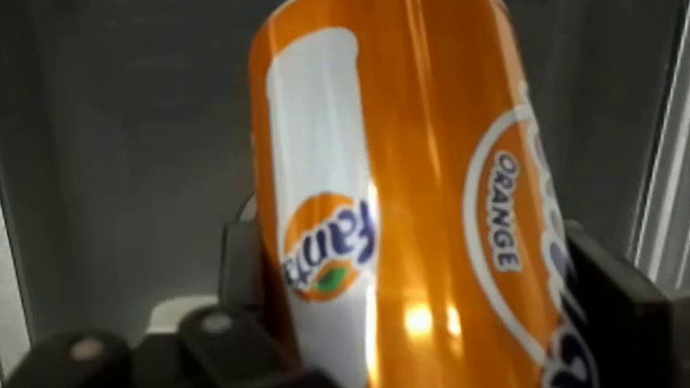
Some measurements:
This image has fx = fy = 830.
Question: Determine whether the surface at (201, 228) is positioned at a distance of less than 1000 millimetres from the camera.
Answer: yes

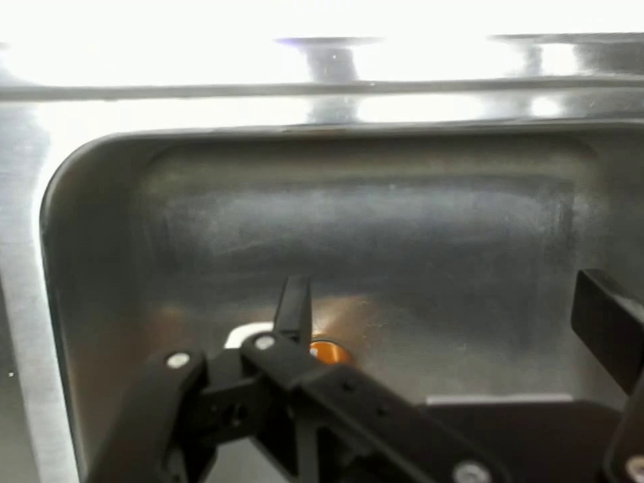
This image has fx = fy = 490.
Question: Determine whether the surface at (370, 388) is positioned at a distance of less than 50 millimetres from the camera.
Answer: no

